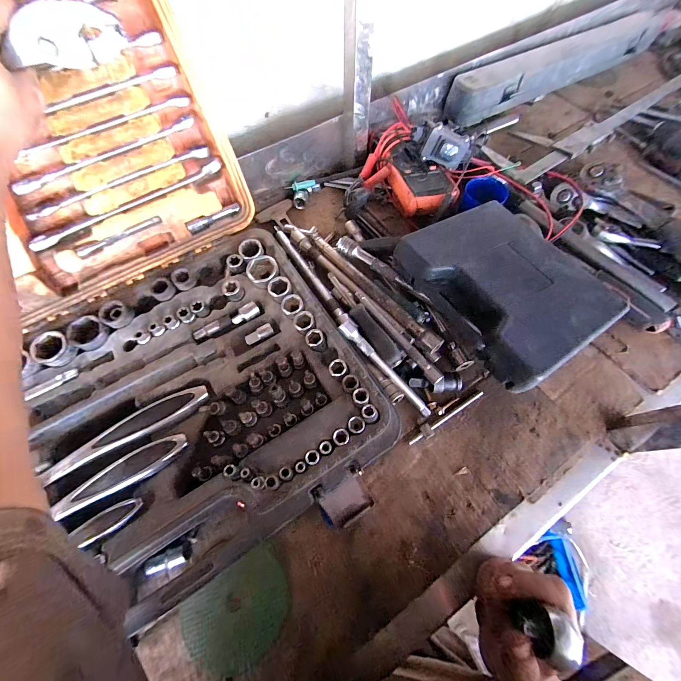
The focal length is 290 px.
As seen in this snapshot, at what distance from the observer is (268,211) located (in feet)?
1.685

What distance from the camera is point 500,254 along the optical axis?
0.369 metres

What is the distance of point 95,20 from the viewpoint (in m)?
0.223

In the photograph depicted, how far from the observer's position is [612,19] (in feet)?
1.964

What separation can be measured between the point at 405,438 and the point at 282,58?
0.610 meters

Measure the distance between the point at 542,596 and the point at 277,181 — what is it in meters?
0.602

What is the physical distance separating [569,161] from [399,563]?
656 mm

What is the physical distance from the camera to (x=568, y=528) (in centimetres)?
129.5

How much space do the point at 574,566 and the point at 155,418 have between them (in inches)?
68.15

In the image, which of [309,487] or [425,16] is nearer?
[309,487]

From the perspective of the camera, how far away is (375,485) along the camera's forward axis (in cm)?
33.1

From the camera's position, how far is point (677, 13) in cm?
69.4

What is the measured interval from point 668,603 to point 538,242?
1.959 metres

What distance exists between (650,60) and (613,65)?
0.127 m

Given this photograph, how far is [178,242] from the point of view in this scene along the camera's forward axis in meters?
0.409

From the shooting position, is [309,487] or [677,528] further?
[677,528]

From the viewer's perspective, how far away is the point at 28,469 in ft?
0.576

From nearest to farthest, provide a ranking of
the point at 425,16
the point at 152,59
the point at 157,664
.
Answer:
the point at 157,664
the point at 152,59
the point at 425,16

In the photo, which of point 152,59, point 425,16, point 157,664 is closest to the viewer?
point 157,664

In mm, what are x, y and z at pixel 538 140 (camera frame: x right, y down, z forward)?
(363, -366, 535)

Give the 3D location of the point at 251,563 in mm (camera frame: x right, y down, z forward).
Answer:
(-92, 230, 302)

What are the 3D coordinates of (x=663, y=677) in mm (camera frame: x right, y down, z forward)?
(1343, 1401, 1214)

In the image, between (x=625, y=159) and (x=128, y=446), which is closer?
(x=128, y=446)
